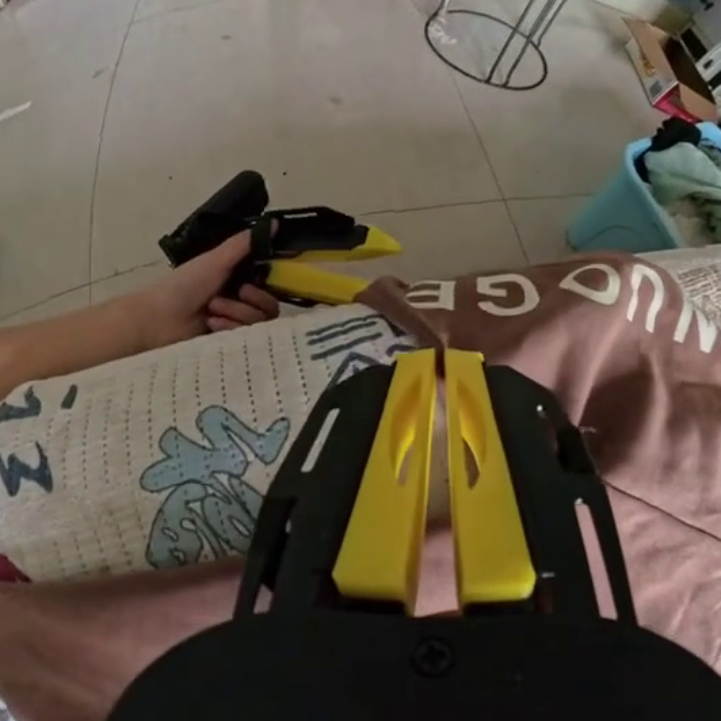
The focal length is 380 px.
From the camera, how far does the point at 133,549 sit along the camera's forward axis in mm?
168

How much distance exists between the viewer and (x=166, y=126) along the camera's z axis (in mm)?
807

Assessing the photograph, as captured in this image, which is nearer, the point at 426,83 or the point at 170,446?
the point at 170,446

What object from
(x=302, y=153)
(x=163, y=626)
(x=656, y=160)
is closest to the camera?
(x=163, y=626)

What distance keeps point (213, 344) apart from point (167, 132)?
89.0 cm

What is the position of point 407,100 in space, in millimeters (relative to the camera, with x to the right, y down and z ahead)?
(99, -690, 878)

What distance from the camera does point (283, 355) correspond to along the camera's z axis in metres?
0.226

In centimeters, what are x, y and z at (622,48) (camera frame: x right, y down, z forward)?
(110.4, -143.8, 109.3)

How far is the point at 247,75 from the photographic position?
2.804 feet

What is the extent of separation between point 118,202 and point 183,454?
0.846m

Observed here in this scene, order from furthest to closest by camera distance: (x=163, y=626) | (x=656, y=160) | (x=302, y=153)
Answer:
(x=302, y=153), (x=656, y=160), (x=163, y=626)

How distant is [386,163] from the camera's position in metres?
0.831

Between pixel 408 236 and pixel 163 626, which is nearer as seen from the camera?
pixel 163 626

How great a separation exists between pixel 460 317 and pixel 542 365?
60 millimetres

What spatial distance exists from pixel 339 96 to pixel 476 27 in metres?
0.652

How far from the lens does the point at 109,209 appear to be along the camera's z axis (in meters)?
0.757

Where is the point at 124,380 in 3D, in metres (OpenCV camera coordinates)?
(-0.148, 0.012, 0.217)

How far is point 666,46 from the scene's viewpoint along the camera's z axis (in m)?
0.956

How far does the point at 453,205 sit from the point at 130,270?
2.378 ft

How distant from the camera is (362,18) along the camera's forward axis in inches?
36.89

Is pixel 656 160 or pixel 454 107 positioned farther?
pixel 454 107

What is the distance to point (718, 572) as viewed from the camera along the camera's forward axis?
17.9 cm

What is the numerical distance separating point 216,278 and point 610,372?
28.0 centimetres
